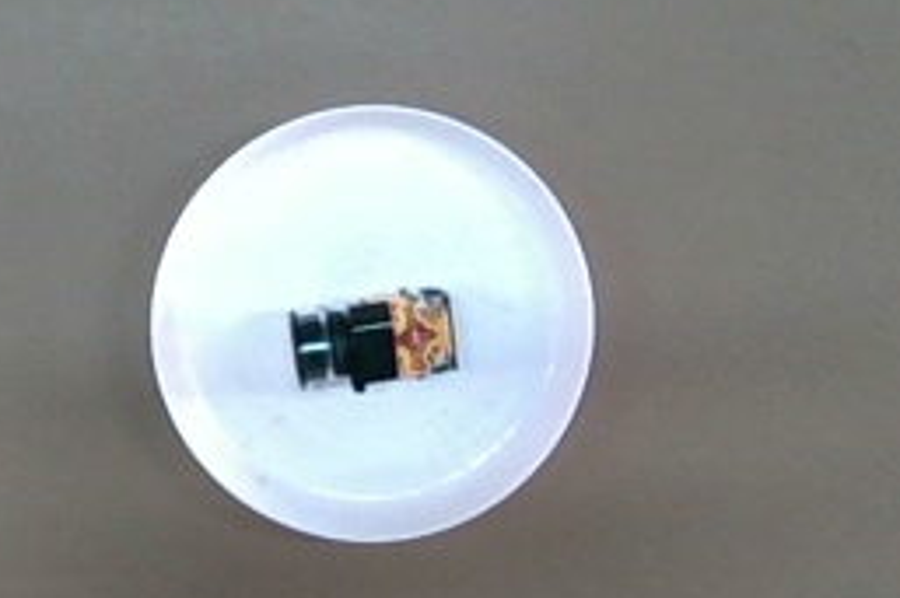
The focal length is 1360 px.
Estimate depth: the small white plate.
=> ~23 in
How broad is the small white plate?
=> ~7 in
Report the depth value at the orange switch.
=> ~22 in
